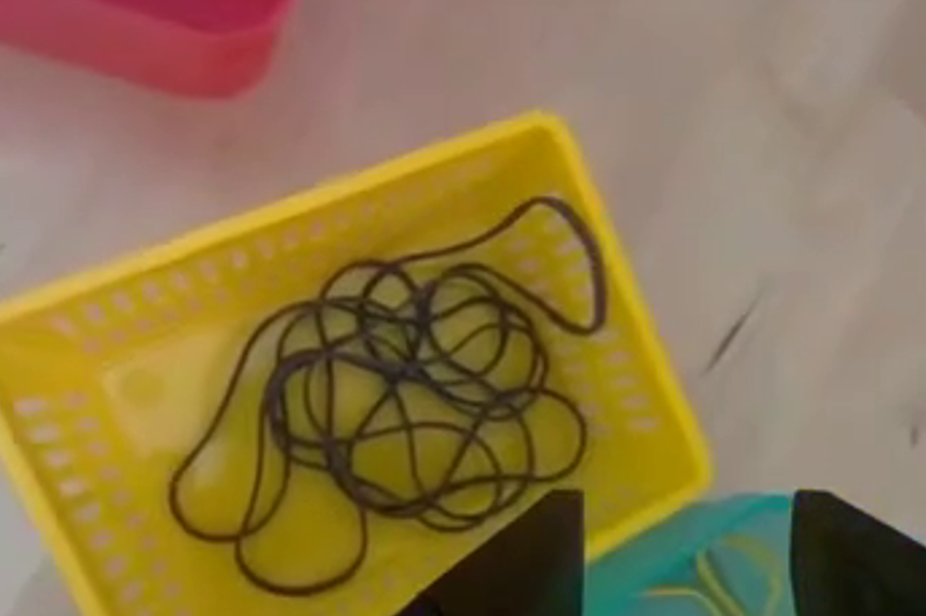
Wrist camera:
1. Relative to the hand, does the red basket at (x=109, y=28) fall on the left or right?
left
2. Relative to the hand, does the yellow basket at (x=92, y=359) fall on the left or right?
left
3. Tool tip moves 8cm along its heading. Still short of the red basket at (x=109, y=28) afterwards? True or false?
true
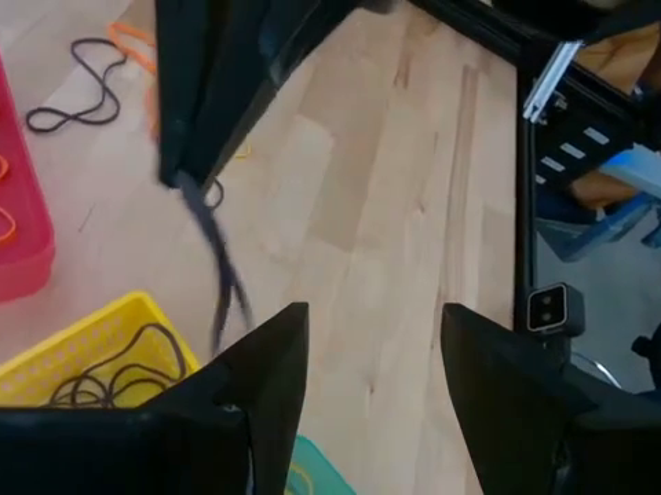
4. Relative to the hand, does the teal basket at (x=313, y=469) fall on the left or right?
left
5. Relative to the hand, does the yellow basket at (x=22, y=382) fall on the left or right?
left
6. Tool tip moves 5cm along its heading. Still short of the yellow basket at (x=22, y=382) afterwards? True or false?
true
